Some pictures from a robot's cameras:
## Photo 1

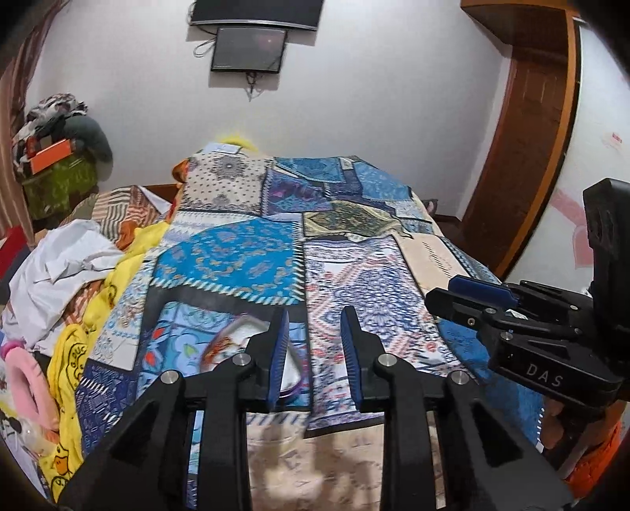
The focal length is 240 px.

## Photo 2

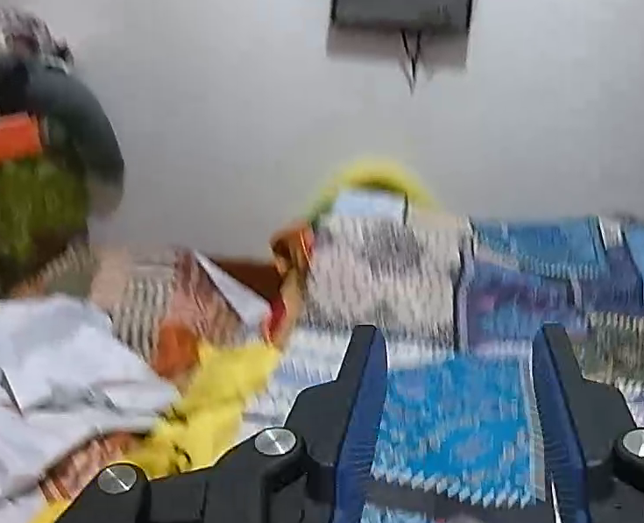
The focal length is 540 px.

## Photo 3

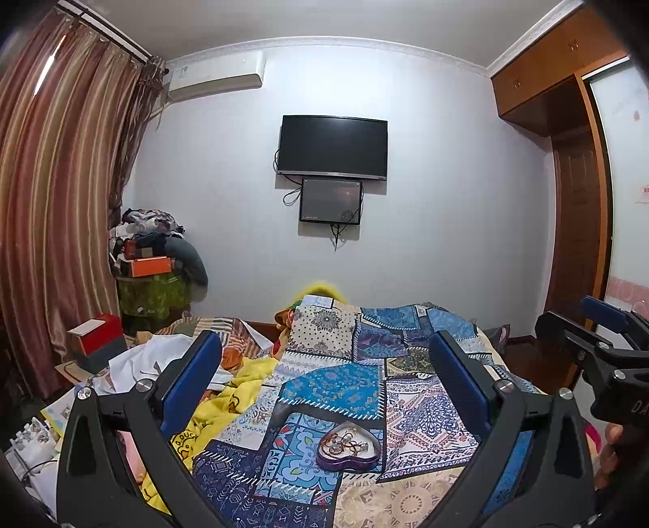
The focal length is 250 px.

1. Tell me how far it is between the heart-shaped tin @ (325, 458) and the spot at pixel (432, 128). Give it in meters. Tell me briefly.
Straight line: 1.944 m.
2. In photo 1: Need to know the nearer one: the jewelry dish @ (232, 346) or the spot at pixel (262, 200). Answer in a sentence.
The closer one is the jewelry dish @ (232, 346).
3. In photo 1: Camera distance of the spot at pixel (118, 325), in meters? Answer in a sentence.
The spot at pixel (118, 325) sits about 0.232 m away.
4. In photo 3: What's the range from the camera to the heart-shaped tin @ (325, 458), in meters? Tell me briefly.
Looks like 0.287 m.
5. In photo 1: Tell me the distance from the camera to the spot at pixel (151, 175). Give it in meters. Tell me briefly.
1.253 m.
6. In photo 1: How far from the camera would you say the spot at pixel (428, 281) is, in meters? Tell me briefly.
Estimated at 0.337 m.
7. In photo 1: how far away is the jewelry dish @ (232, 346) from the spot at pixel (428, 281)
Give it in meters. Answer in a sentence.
They're about 0.285 m apart.
